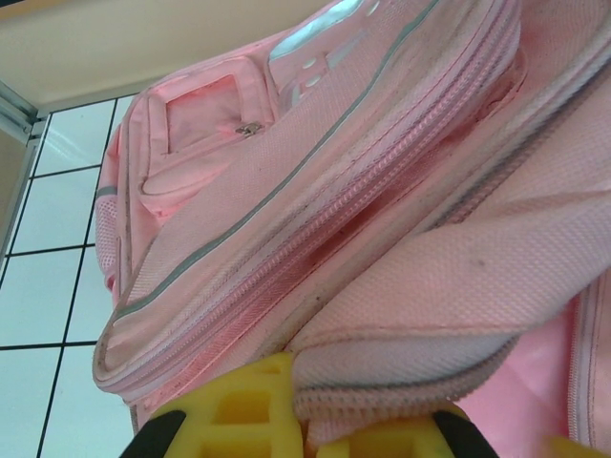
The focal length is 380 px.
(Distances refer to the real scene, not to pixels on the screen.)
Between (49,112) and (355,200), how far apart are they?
553 millimetres

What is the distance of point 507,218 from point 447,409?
3.6 cm

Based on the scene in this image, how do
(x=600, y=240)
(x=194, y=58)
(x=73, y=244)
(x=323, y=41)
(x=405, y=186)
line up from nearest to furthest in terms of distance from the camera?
(x=600, y=240) < (x=405, y=186) < (x=323, y=41) < (x=73, y=244) < (x=194, y=58)

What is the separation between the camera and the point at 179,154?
12.13 inches

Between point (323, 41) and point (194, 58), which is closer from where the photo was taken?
point (323, 41)

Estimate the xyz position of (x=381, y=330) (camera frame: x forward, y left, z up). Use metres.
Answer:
(0.065, -0.013, -0.017)

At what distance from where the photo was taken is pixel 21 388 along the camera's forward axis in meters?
0.347

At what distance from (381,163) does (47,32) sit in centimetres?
49.3

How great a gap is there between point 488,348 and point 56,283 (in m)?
0.430

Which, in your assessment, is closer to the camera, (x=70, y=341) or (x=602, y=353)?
(x=602, y=353)

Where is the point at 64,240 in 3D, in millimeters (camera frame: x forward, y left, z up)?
(403, 257, -10)

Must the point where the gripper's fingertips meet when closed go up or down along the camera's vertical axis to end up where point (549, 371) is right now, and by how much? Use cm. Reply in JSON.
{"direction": "down", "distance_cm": 4.7}

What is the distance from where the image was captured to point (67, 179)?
43.8 centimetres

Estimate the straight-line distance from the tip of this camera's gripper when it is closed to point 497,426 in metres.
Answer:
0.180

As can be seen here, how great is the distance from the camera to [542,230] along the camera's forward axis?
6.7cm

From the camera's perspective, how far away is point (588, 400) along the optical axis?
0.652ft

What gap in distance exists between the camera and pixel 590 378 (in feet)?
0.662

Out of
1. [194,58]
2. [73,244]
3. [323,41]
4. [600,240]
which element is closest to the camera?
[600,240]

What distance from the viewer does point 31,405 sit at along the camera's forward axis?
0.338 m

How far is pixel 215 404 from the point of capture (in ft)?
0.219

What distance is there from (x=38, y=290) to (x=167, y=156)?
215 millimetres

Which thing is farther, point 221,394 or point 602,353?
point 602,353

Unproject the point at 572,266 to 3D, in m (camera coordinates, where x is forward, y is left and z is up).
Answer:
(0.066, -0.047, -0.006)

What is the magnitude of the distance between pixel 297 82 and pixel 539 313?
0.922ft

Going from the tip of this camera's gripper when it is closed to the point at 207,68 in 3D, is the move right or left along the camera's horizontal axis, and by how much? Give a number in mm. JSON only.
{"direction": "left", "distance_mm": 90}

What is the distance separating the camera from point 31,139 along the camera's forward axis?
19.56 inches

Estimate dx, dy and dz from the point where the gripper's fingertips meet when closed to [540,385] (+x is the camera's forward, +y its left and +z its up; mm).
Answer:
(122, -135, -54)
